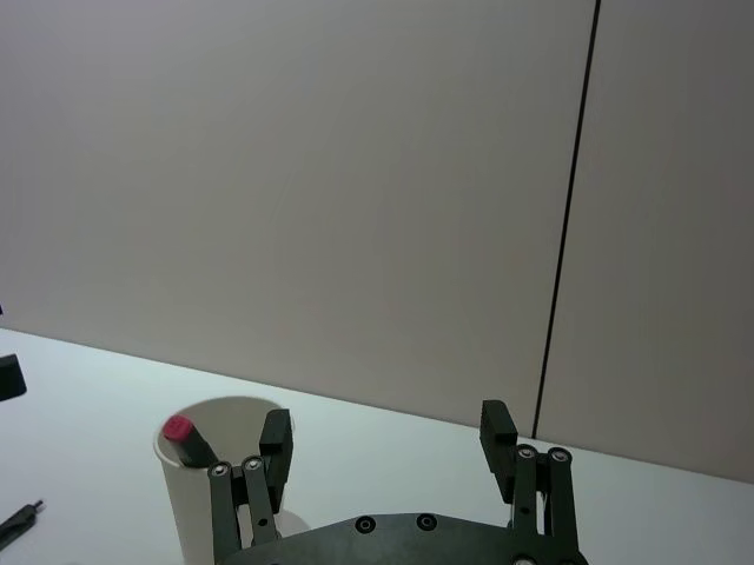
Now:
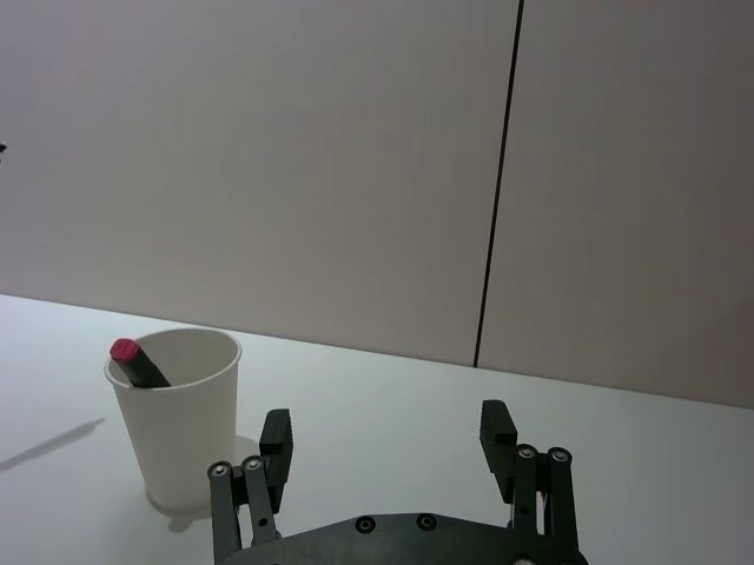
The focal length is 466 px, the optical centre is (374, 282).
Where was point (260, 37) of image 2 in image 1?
[320, 98]
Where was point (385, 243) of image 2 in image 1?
[440, 303]
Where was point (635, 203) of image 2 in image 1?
[717, 270]
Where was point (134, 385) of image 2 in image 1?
[184, 464]
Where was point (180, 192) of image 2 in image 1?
[233, 246]
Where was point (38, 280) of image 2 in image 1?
[90, 327]
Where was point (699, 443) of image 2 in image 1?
out of view
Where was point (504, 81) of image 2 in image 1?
[571, 143]
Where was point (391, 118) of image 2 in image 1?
[450, 177]
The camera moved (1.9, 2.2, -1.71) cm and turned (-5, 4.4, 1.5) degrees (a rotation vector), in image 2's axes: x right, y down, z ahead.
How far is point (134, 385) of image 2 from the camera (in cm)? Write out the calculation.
Same point in image 1: (184, 464)
Lens distortion: small
Corrected for the turn = (184, 464) rotated by (5, -4.4, -1.5) degrees = (152, 429)
Disparity in y = 429 - 385 = 44 px
Pixels from centre = 429 - 282 = 147 px
Depth = (focal length * move down - pixels from centre * move ahead) / disparity = (466 * 2.2 - 147 * (-1.71)) / 44 = (1025.2 - (-251.37)) / 44 = 1276.57 / 44 = 29.0 cm
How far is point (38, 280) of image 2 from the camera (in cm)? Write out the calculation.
Same point in image 1: (90, 327)
Lens distortion: small
Corrected for the turn = (90, 327) rotated by (5, -4.4, -1.5) degrees = (41, 296)
Disparity in y = 296 - 280 = 16 px
Pixels from centre = 296 - 282 = 14 px
Depth = (focal length * move down - pixels from centre * move ahead) / disparity = (466 * 2.2 - 14 * (-1.71)) / 16 = (1025.2 - (-23.94)) / 16 = 1049.14 / 16 = 65.6 cm
